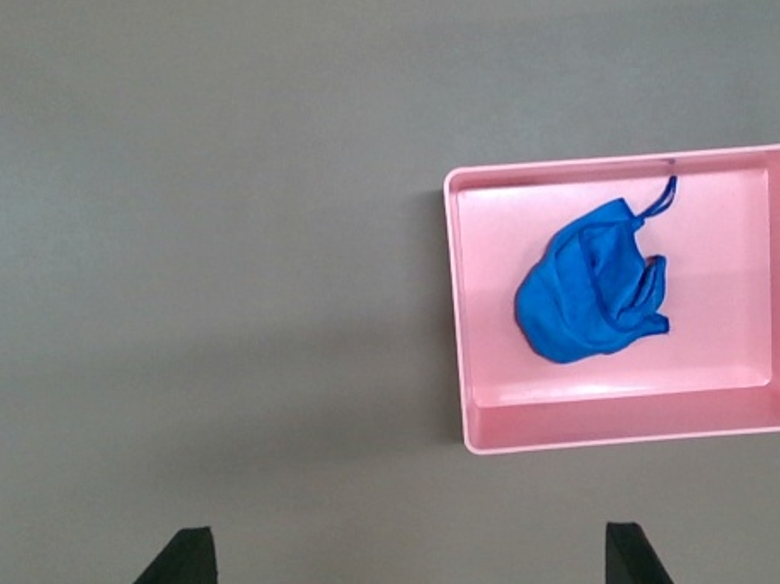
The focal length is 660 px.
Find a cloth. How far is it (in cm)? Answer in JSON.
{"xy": [589, 301], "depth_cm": 61.4}
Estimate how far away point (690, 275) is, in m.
0.637
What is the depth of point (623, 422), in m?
0.599
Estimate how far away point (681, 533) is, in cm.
67.3
